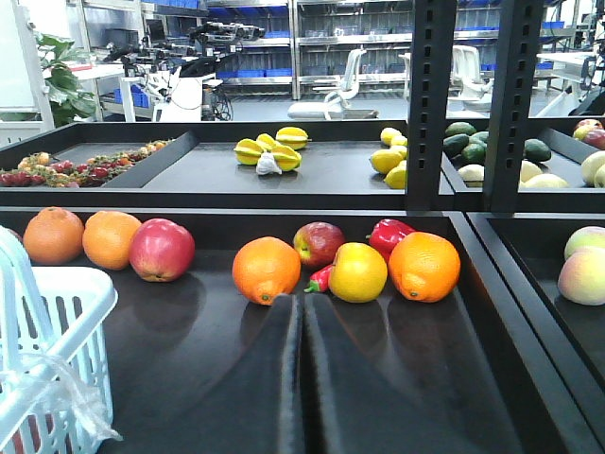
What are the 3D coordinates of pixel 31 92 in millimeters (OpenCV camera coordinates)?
(-856, -374, 1485)

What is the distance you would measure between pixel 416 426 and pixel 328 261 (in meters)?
0.641

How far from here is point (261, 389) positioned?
7.6cm

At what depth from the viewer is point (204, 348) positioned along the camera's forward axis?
0.564 meters

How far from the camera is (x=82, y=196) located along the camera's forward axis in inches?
36.63

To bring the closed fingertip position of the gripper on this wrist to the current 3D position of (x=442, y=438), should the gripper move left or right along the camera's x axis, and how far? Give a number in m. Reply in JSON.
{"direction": "right", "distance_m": 0.018}

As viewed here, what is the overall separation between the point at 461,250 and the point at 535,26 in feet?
1.060

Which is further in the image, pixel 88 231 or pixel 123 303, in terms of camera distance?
pixel 88 231

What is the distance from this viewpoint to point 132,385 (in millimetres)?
506

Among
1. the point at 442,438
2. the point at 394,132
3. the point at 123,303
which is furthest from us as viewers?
the point at 394,132

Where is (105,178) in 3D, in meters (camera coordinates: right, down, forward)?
(-0.507, -0.085, 1.203)

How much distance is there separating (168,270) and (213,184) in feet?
1.623

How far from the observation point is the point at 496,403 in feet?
1.527

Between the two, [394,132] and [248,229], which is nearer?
[248,229]

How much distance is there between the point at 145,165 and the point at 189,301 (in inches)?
25.60

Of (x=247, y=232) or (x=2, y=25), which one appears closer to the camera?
(x=247, y=232)

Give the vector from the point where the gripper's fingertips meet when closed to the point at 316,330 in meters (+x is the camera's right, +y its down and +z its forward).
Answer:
(0.002, -0.005, -0.023)

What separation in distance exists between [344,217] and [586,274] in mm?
343

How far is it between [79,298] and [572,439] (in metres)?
0.418

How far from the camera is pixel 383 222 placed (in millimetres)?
735

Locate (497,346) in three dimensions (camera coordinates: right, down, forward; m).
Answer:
(0.201, 0.141, 0.495)

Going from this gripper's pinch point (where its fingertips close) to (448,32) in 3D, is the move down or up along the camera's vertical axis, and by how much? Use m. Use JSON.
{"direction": "up", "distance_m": 0.291}

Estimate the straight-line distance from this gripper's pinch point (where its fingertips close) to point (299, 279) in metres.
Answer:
0.584

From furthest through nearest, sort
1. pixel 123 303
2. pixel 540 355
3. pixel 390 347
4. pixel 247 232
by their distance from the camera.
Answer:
1. pixel 247 232
2. pixel 123 303
3. pixel 390 347
4. pixel 540 355

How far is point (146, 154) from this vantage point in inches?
54.50

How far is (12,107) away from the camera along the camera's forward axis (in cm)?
150.2

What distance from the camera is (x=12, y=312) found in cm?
28.8
